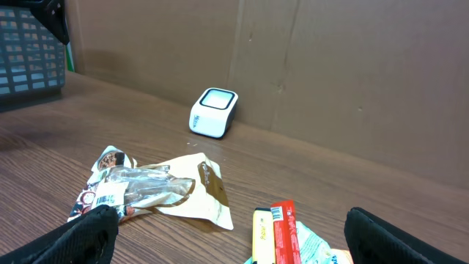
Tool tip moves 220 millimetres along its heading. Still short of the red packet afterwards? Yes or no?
No.
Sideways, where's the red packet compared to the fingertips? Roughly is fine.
Right by 61 millimetres.
